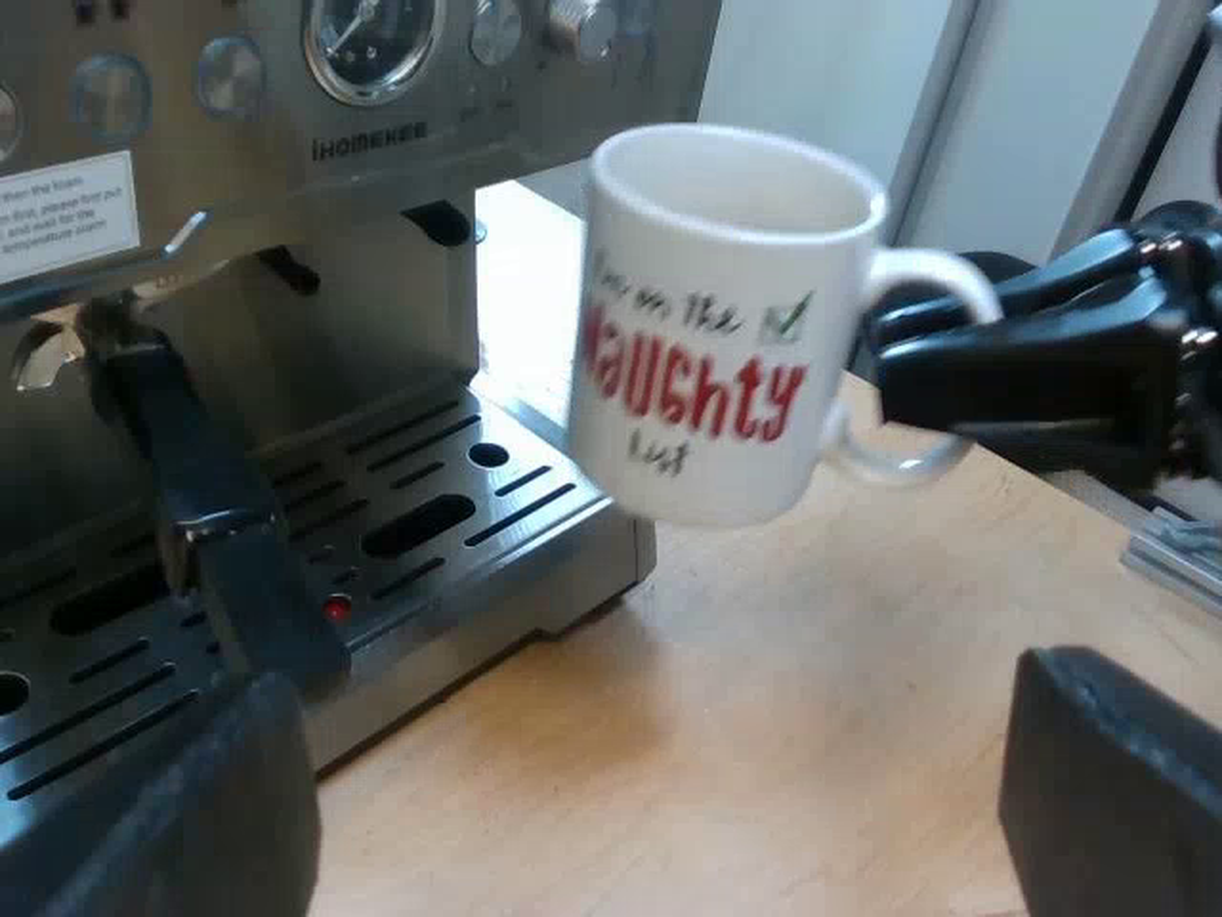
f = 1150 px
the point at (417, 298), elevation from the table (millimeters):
109
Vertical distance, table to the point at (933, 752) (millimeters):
0
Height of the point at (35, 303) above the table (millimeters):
230
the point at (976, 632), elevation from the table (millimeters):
0
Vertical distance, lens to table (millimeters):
383
